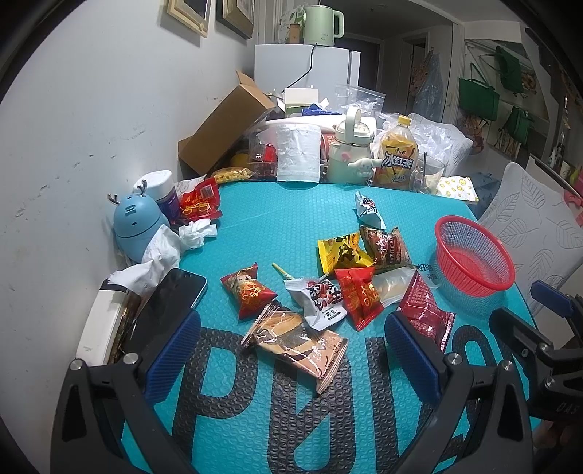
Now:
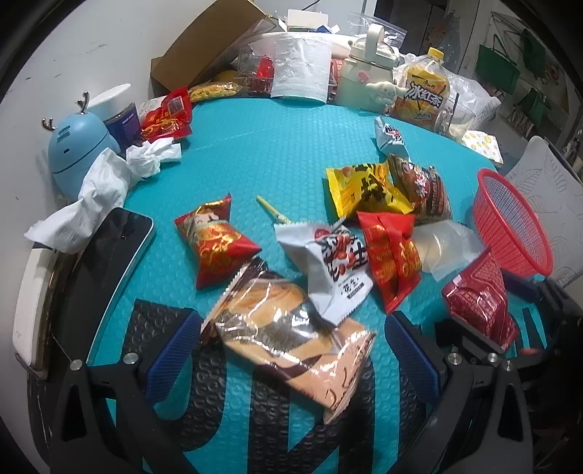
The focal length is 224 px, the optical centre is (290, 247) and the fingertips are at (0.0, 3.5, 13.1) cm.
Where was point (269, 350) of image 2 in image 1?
[283, 347]
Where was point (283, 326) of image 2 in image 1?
[291, 335]
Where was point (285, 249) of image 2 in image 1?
[291, 294]
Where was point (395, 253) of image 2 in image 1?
[359, 292]
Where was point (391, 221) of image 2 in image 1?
[357, 273]
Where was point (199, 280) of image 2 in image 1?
[241, 314]
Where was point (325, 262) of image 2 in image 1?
[313, 299]
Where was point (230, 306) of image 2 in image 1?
[261, 325]
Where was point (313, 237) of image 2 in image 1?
[306, 286]
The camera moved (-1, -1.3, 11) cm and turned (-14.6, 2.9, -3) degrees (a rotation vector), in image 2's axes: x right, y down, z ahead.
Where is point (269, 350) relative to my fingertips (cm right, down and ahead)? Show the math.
Match in image 1: (283, 347)
Lens distortion: small
Without the rotation = (283, 347) rotated by (14.6, -2.9, 3) degrees = (269, 284)
Shift in y = 284 - 350 = -66 px
Pixels from centre = 284 - 247 = 37 px
Depth = (focal length * move down - pixels from centre * move ahead) / shift = (224 * (-1.3) - 37 * 11) / (-66) = (-291.2 - 407) / (-66) = -698.2 / (-66) = 10.6 cm
Right of the camera ~ -1.1 cm
Down from the camera ~ 5.3 cm
Offset = (right, down, depth) - fingertips = (-1.1, 5.3, 10.6) - (0.0, 3.5, 13.1) = (-1.1, 1.8, -2.5) cm
Between the fingers? maybe
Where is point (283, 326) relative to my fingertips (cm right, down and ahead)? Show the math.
Match in image 1: (291, 335)
Lens distortion: small
Without the rotation = (291, 335) rotated by (14.6, -2.9, 3) degrees = (277, 274)
Shift in y = 274 - 326 = -52 px
Pixels from centre = 274 - 247 = 27 px
Depth = (focal length * move down - pixels from centre * move ahead) / shift = (224 * (-1.3) - 27 * 11) / (-52) = (-291.2 - 297) / (-52) = -588.2 / (-52) = 11.3 cm
Right of the camera ~ -0.4 cm
Down from the camera ~ 4.2 cm
Offset = (right, down, depth) - fingertips = (-0.4, 4.2, 11.3) - (0.0, 3.5, 13.1) = (-0.4, 0.7, -1.8) cm
Between the fingers? yes
